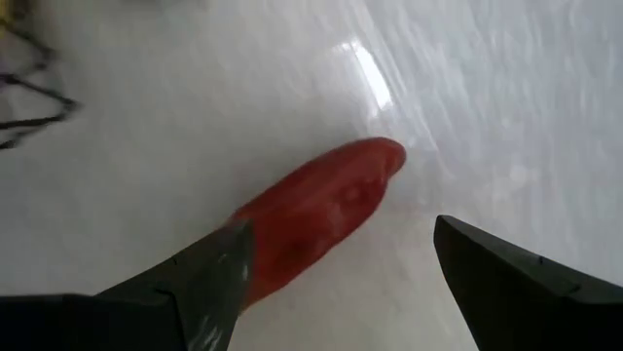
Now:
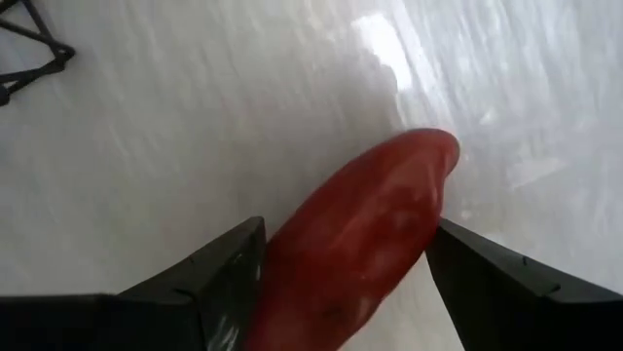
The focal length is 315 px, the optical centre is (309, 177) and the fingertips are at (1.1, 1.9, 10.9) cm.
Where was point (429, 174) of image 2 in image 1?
[381, 168]
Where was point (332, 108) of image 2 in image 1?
[308, 118]
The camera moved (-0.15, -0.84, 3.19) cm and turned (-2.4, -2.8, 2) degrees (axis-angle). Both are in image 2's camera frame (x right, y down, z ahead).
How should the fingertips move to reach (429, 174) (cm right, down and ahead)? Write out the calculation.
Match in image 1: (381, 168)
Lens distortion: small
With the camera's turn undone = (381, 168) rotated by (2.4, 2.8, -2) degrees = (397, 152)
Parallax in x = 397 - 429 = -32 px
Pixels from centre = 397 - 309 = 88 px
Depth = (focal length * move right - pixels from centre * move ahead) / parallax = (315 * (-0.15) - 88 * 3.19) / (-32) = (-47.25 - 280.72) / (-32) = -327.97 / (-32) = 10.2 cm
Right of the camera = (x - centre x) * depth / focal length = (429 - 309) * 10.2 / 315 = 3.9 cm
Down from the camera = (y - centre y) * depth / focal length = (174 - 177) * 10.2 / 315 = -0.1 cm
Offset = (right, down, depth) - fingertips = (3.9, -0.1, 10.2) - (1.1, 1.9, 10.9) = (2.8, -2.0, -0.7) cm
Between the fingers? no
